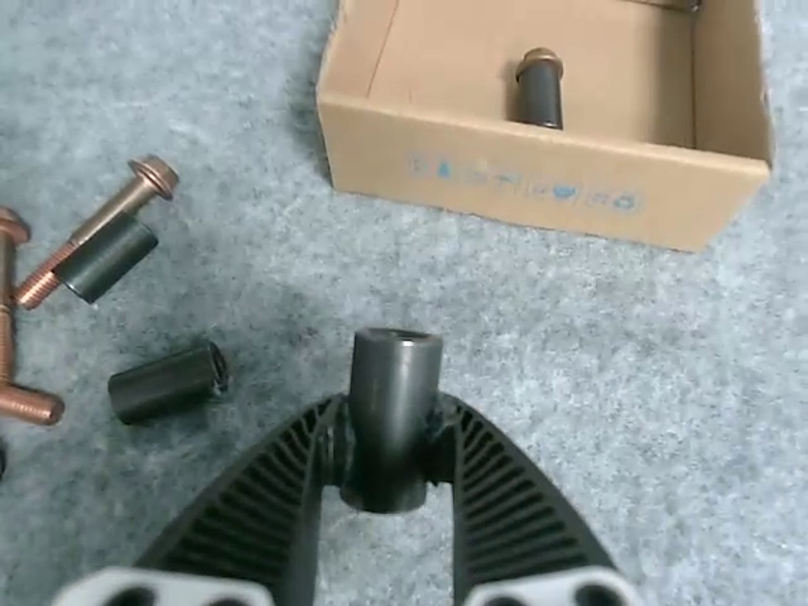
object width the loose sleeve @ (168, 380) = 1.8 centimeters
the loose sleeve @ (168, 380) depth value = 18.4 centimeters
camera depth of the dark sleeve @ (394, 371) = 11.4 centimeters
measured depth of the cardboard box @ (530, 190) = 20.8 centimeters
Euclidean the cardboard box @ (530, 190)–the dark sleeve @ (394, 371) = 11.8 centimeters
